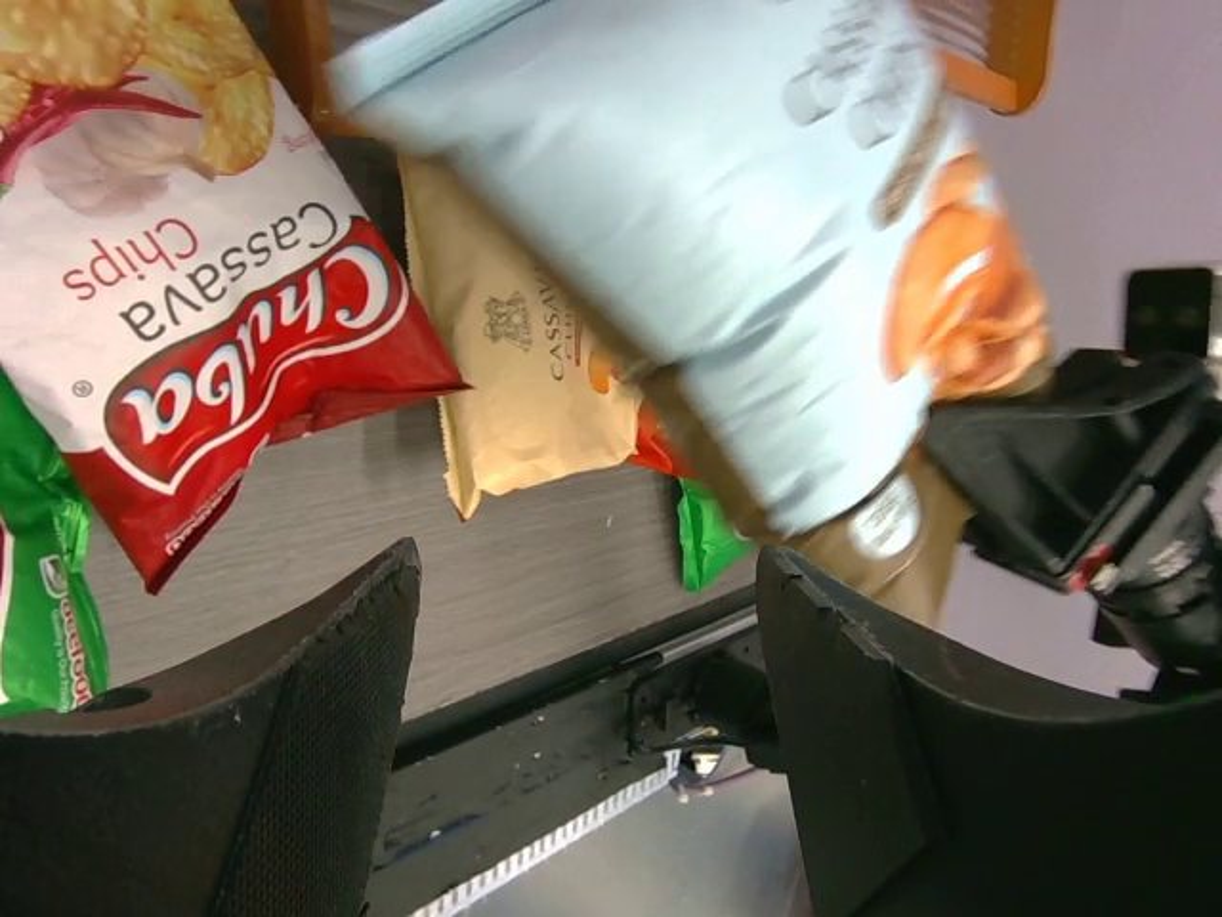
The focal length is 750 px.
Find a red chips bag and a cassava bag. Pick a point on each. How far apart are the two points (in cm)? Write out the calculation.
Red chips bag: pixel (210, 306), depth ~ 26.0 cm
Cassava bag: pixel (753, 180), depth ~ 17.0 cm
Gap in the image plane ~ 17.3 cm
Depth gap = 26.0 - 17.0 = 9.0 cm
Distance = sqrt(gap in the image plane**2 + depth gap**2) = sqrt(17.3**2 + 9.0**2) = 19.5 cm
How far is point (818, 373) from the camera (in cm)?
20.0
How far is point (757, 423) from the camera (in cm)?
20.9
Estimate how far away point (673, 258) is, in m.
0.176
